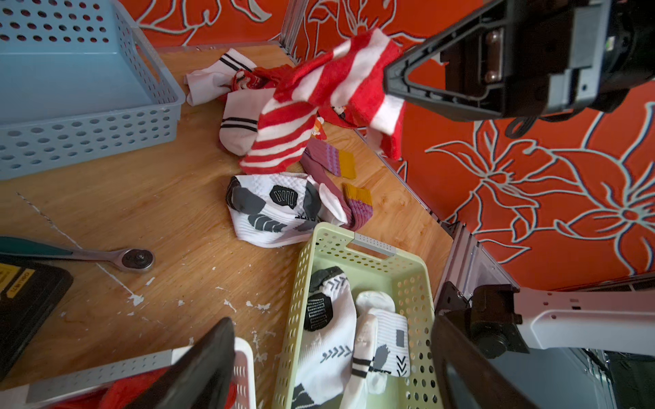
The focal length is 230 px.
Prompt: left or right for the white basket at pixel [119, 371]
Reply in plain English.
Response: I'd say left.

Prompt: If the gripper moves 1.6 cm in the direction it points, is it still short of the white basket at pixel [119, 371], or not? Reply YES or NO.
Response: YES

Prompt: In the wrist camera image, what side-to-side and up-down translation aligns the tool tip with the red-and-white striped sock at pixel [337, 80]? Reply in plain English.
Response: 0.5 cm to the right and 8.4 cm up.

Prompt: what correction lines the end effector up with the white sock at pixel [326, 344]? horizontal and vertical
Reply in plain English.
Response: You'd go 0.6 cm to the left and 17.4 cm down.

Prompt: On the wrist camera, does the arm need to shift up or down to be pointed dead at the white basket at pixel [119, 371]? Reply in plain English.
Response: Down from the camera's view.

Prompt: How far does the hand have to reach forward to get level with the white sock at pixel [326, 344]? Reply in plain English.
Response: 10.3 cm ahead.

